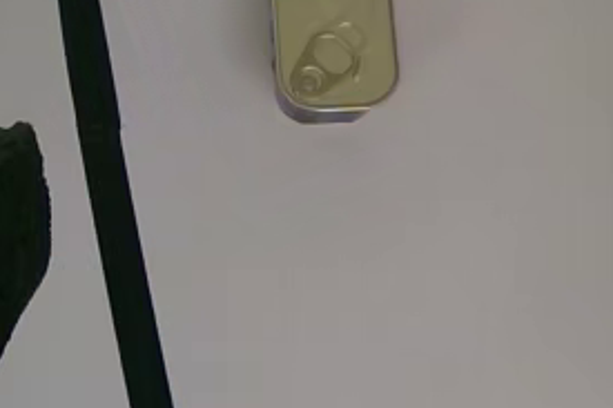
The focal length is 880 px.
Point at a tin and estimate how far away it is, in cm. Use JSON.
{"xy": [333, 3], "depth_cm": 40.7}
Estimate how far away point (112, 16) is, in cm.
42.9
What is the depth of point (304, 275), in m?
0.420
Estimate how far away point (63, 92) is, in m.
0.415
